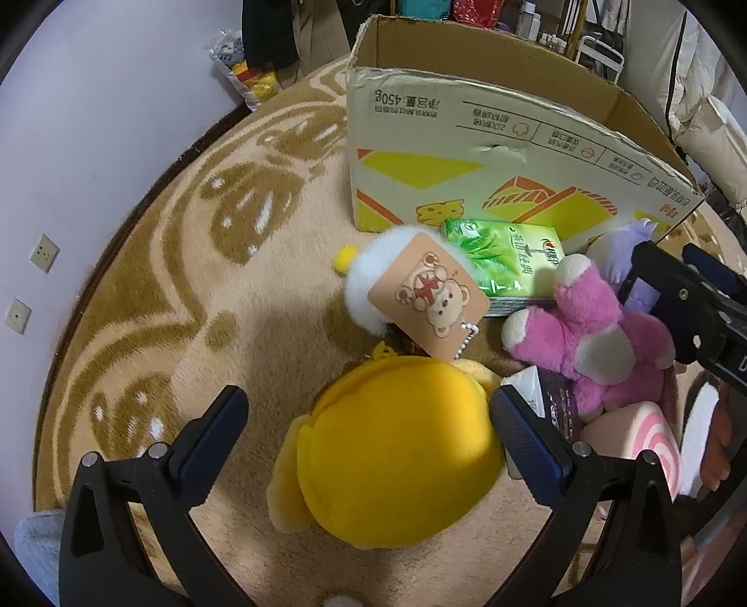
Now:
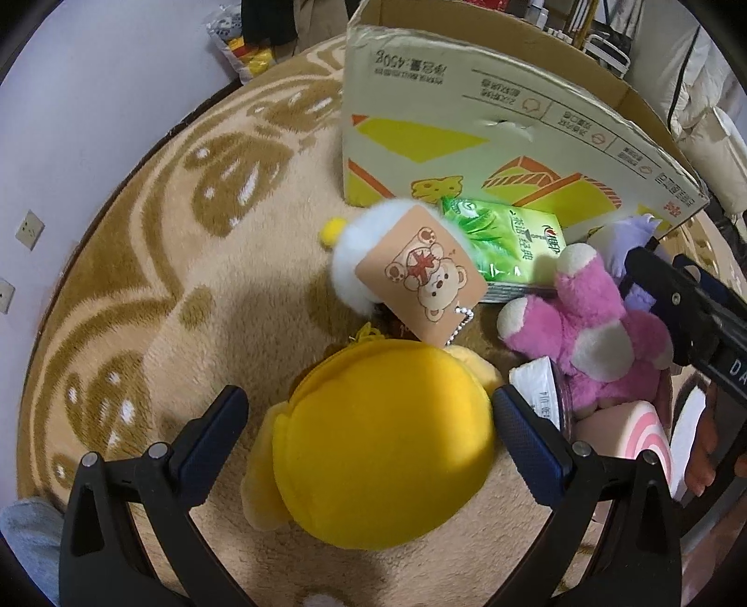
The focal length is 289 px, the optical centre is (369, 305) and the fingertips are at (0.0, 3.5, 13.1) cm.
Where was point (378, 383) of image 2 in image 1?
[393, 393]
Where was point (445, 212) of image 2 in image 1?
[448, 234]
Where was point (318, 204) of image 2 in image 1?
[331, 232]
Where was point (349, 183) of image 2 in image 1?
[359, 211]
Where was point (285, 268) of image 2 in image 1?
[302, 293]
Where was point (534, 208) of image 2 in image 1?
[533, 223]
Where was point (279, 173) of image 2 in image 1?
[292, 202]
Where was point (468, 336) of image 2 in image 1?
[476, 349]
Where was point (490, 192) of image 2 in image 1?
[490, 212]
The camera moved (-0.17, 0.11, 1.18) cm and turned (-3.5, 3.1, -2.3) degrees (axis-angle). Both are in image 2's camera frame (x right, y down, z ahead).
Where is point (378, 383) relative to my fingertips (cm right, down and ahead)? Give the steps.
In image 1: (393, 393)
Lens distortion: small
With the camera's turn undone = (393, 393) rotated by (3.5, -3.1, 2.3) degrees = (374, 374)
Disparity in y = 374 - 383 = -9 px, too small to triangulate
Depth by eye ≈ 9.2 cm
Right of the camera = (x - centre x) * depth / focal length = (378 - 369) * 9.2 / 289 = 0.3 cm
Down from the camera = (y - centre y) * depth / focal length = (383 - 305) * 9.2 / 289 = 2.5 cm
From the fingertips = (right, down, depth) - fingertips = (0.3, 2.5, 9.2) - (0.0, 3.5, 13.1) = (0.3, -1.0, -3.9) cm
Would the fingertips close on that exact spot? no
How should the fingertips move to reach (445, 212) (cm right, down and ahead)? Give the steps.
In image 1: (448, 234)
Lens distortion: small
With the camera's turn undone = (448, 234) rotated by (3.5, -3.1, 2.3) degrees = (436, 219)
Disparity in x = 436 - 445 = -9 px, too small to triangulate
Depth by eye ≈ 13.9 cm
Right of the camera ≈ 3.9 cm
Down from the camera ≈ -4.8 cm
From the fingertips = (right, down, depth) - fingertips = (3.9, -4.8, 13.9) - (0.0, 3.5, 13.1) = (3.9, -8.3, 0.8) cm
Would the fingertips close on that exact spot? no
